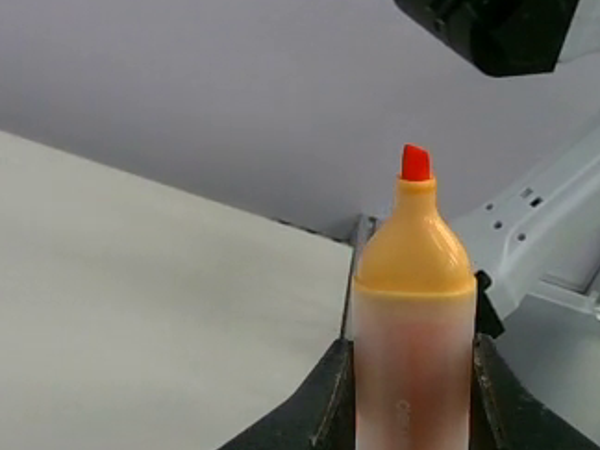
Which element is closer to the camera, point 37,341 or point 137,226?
point 37,341

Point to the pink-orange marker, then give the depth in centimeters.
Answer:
(412, 430), 13.8 centimeters

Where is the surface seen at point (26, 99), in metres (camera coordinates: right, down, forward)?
(-0.275, -0.127, 0.800)

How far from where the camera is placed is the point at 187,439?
1.611 ft

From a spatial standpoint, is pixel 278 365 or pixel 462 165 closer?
pixel 278 365

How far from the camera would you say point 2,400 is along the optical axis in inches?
18.85

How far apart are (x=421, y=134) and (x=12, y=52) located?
1.362ft

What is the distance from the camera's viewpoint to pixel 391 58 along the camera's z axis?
2.384 feet

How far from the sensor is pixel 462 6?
0.984 ft

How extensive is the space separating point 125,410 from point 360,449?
0.384m

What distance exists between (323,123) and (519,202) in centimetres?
33.6

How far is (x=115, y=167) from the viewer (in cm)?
82.4

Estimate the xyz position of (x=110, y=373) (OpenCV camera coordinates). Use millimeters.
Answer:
(-129, 103, 521)

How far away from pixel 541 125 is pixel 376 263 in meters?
0.661

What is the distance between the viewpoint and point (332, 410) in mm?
105

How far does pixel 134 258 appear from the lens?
63.8 cm

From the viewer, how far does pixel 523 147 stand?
2.467 feet

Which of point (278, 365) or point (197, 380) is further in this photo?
point (278, 365)
